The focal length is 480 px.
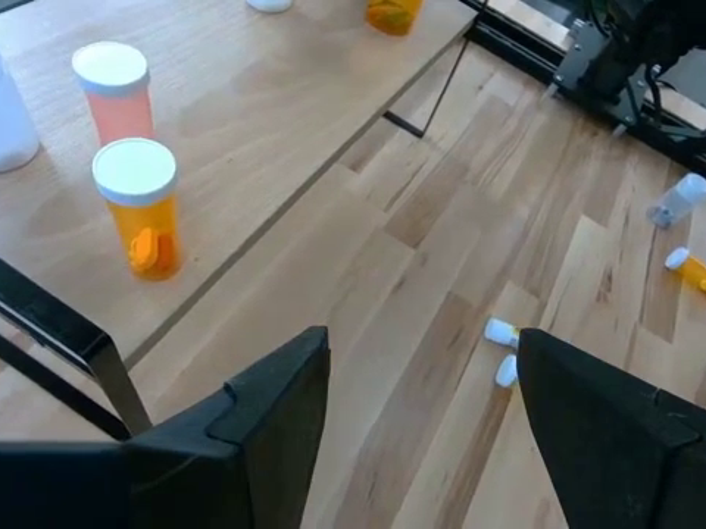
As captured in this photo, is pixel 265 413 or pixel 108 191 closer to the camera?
pixel 265 413

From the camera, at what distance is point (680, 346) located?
44.8 centimetres

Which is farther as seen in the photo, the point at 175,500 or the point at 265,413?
the point at 265,413

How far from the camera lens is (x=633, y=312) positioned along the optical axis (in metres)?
0.46

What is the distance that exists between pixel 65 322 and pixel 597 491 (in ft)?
0.53

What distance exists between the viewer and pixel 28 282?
167mm

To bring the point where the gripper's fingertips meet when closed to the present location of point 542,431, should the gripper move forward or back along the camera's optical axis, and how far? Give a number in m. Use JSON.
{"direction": "back", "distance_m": 0.018}

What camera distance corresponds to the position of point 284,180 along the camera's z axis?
0.850ft

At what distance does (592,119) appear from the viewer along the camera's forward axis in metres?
0.62

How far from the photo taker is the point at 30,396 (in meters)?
0.31

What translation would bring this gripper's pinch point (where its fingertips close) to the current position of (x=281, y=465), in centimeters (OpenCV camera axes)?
(-2.9, 1.0, -3.5)

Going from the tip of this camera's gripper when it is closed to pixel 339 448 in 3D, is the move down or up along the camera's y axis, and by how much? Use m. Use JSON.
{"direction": "down", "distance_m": 0.110}

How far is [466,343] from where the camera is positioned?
400 mm

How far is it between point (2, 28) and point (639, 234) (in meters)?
0.58

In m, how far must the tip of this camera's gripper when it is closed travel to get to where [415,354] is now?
0.28

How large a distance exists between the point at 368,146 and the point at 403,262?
0.14 meters

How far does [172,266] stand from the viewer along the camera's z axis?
0.692 ft

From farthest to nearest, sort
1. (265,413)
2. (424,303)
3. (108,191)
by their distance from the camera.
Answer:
(424,303), (108,191), (265,413)

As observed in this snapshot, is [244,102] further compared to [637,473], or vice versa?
[244,102]

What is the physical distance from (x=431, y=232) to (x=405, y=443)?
19.9 centimetres

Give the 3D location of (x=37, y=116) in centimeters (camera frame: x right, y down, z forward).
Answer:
(-15.5, -7.3, 24.7)

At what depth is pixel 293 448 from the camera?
7.8 cm

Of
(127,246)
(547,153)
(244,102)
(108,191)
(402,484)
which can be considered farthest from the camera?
(547,153)

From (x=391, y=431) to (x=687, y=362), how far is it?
313 mm

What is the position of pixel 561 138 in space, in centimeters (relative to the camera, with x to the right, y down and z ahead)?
(26.4, -15.9, 58.4)

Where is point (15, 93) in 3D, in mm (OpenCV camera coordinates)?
(-143, -73, 213)

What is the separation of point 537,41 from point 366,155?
0.36m
